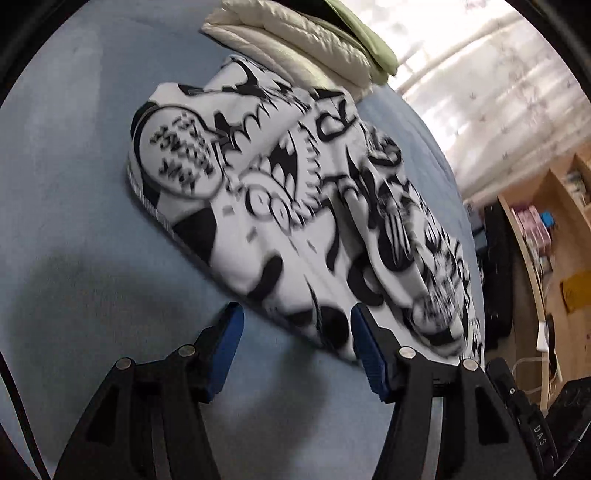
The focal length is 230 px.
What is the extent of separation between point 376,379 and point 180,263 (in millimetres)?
91

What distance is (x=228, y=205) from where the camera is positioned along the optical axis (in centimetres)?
9.4

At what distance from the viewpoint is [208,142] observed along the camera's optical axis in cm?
9.2

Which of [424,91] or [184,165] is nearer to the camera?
[184,165]

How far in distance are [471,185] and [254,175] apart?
1495mm

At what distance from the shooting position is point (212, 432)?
0.070 meters

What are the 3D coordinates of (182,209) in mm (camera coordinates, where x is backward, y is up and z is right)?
(-82, 17, -45)

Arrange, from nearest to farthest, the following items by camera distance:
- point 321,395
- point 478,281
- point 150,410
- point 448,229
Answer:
point 150,410 < point 321,395 < point 448,229 < point 478,281

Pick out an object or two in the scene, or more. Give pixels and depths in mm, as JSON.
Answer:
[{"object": "shirt", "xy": [296, 192], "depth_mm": 141}]

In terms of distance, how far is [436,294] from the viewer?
6.39 inches

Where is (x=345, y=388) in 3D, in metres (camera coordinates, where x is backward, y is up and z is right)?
(-0.117, -0.082, 0.030)

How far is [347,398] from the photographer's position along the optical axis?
0.114 m

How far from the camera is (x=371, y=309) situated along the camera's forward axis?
0.152 meters

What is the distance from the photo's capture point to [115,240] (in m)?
0.073

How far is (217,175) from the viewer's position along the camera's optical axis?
0.090m

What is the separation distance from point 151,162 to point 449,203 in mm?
740

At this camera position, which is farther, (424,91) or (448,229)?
(424,91)

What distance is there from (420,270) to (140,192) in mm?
192
